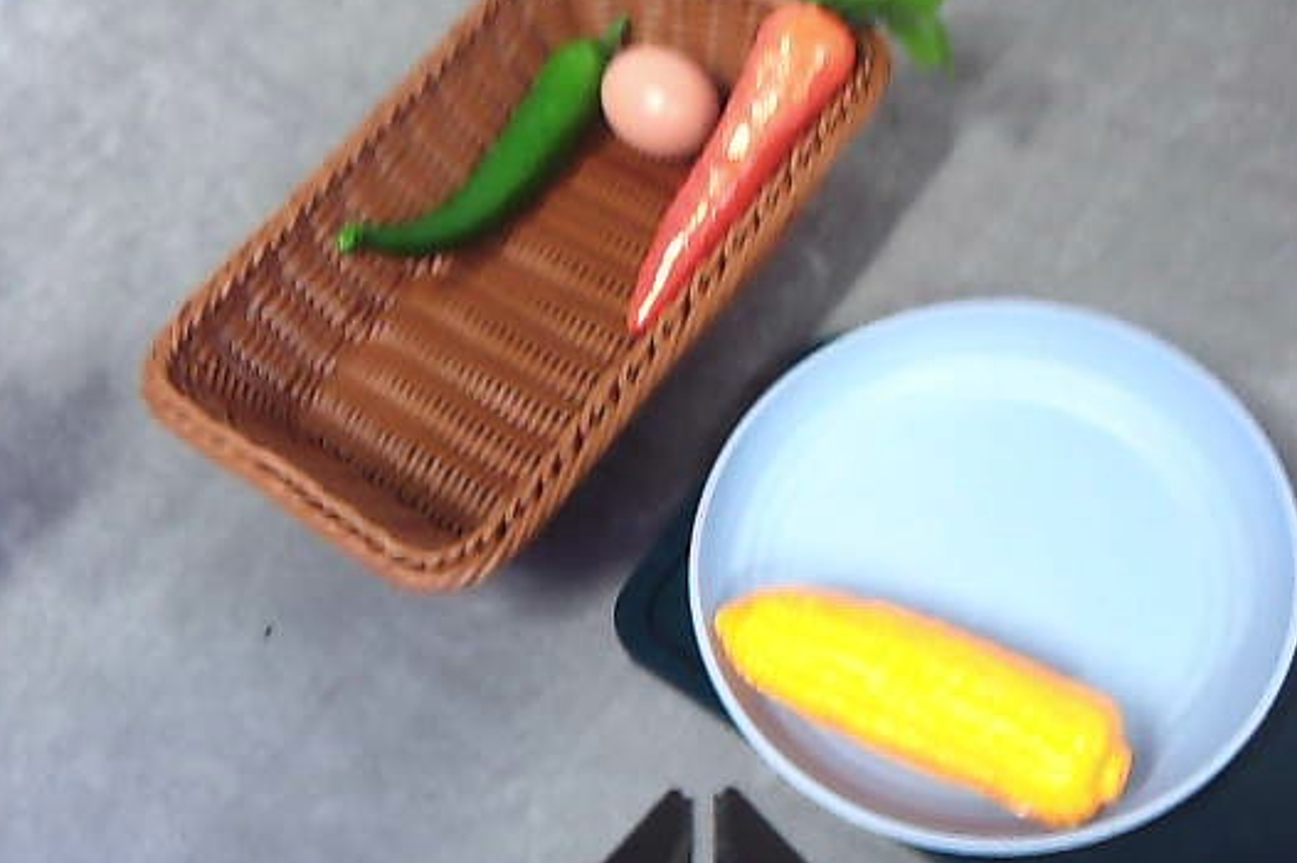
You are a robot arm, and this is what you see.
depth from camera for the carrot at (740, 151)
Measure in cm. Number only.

43.2

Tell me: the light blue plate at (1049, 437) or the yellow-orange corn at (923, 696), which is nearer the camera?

yellow-orange corn

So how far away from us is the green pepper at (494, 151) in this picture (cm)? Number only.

50.5

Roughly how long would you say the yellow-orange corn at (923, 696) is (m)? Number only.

0.133

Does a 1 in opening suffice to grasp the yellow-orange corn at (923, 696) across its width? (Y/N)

N

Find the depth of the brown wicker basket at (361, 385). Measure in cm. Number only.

47.9

